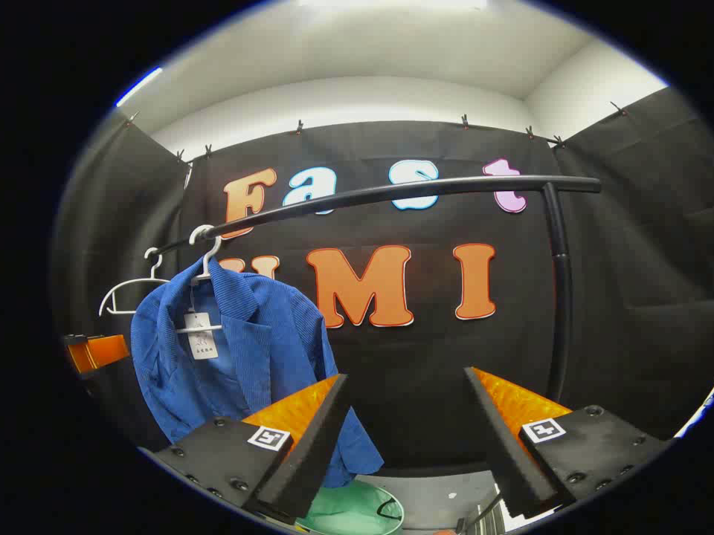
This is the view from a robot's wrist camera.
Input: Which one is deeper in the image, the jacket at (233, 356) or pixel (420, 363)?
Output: Pixel (420, 363)
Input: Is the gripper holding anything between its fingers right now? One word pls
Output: No
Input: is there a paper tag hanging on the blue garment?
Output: Yes, a white tag hangs at the front of it.
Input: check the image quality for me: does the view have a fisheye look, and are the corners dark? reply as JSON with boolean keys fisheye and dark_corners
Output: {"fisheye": true, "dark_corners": true}
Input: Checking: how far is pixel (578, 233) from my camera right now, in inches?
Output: 28.8in
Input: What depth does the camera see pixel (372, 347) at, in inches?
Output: 32.3in
